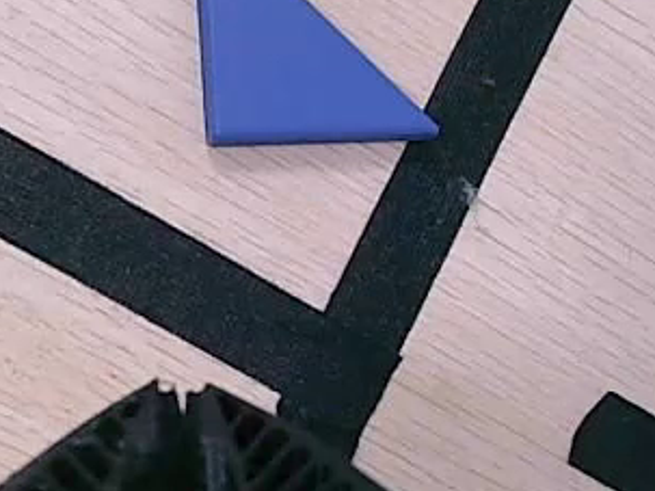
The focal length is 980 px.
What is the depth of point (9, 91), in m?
0.190
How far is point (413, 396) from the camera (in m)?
0.204
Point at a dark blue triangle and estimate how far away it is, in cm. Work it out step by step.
Position in the image: (286, 46)
Edge pixels: (206, 132), (320, 14)
Span in the image = sqrt((320 - 206)^2 + (132 - 14)^2) = 164 px
Actual span: about 3.3 cm
Depth = focal length * actual span / span in the image = 980 * 3.3 / 164 = 19.7 cm
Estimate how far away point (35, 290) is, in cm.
18.9
